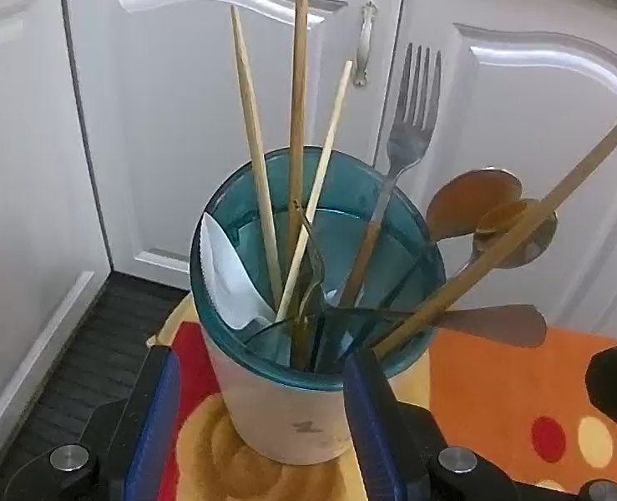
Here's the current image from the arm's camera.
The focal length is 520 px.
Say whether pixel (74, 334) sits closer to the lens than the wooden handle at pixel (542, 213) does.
no
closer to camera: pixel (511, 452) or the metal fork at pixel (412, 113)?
the metal fork at pixel (412, 113)
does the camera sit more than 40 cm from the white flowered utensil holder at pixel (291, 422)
no
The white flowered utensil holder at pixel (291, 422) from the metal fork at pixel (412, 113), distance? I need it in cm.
16 cm
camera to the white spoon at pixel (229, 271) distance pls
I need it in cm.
24 cm
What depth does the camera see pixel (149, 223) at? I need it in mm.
860 mm
